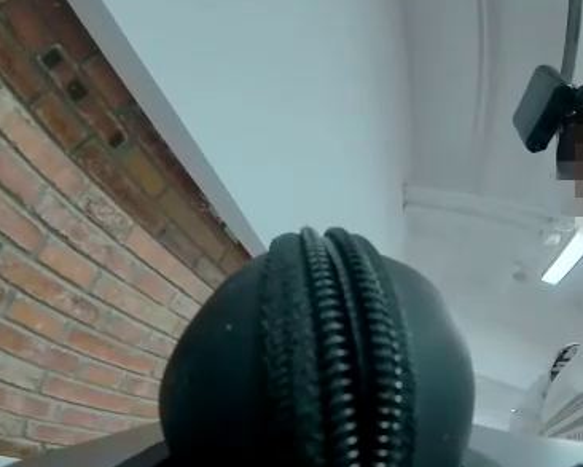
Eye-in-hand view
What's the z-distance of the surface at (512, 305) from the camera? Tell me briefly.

Estimated at 1.87 metres.

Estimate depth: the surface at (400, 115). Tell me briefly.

Maybe 1.43 metres.

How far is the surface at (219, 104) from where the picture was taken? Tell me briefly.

Its depth is about 0.43 metres.

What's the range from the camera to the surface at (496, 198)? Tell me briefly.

That's 1.45 metres.

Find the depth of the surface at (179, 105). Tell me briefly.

That's 0.36 metres.

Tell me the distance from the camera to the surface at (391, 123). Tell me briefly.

1.29 metres, roughly.

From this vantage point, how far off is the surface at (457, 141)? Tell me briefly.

About 1.62 metres.

